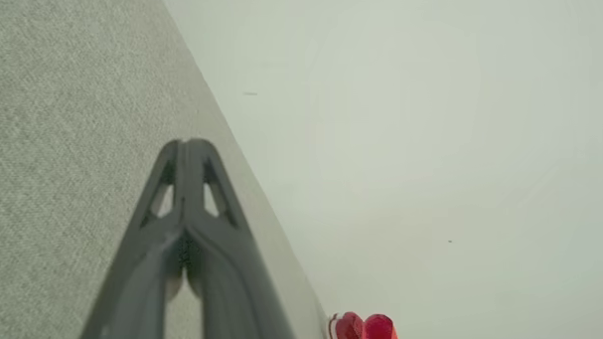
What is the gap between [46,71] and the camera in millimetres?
183

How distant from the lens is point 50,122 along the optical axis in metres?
0.18

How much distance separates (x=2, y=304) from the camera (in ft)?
0.46

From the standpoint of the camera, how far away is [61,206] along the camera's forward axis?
0.18 m

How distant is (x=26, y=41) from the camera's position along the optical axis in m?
0.17

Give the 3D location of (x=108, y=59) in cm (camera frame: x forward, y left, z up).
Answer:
(24.7, 10.4, 5.9)

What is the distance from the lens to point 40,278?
6.28 inches

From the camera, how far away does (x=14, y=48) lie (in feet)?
0.54

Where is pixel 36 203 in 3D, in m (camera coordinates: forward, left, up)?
(0.163, 0.095, -0.014)

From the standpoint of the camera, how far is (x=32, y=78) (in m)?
0.17

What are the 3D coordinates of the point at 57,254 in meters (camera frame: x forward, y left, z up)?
(0.170, 0.090, -0.033)

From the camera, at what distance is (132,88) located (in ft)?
0.89
